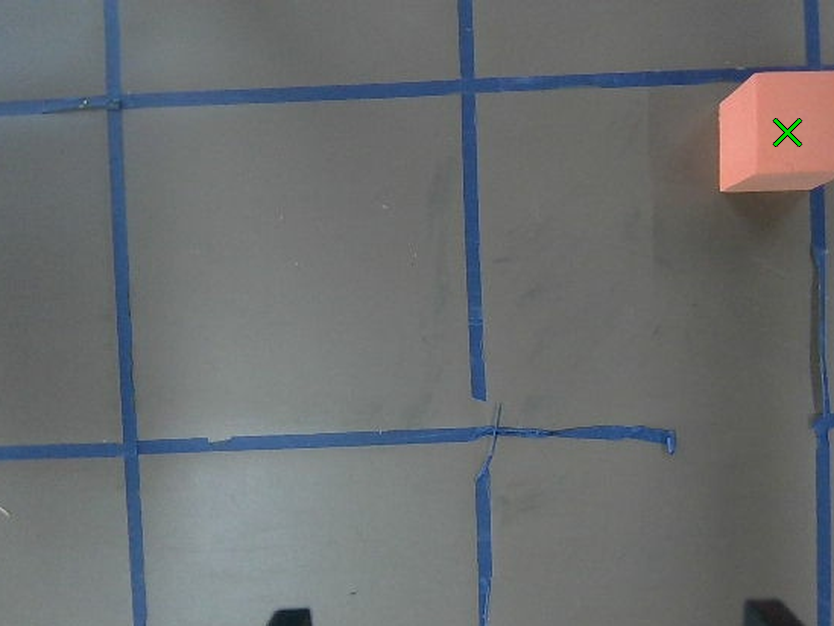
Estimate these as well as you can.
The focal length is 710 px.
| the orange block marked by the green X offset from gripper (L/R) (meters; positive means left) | -0.176 |
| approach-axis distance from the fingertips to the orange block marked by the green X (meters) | 0.286 |
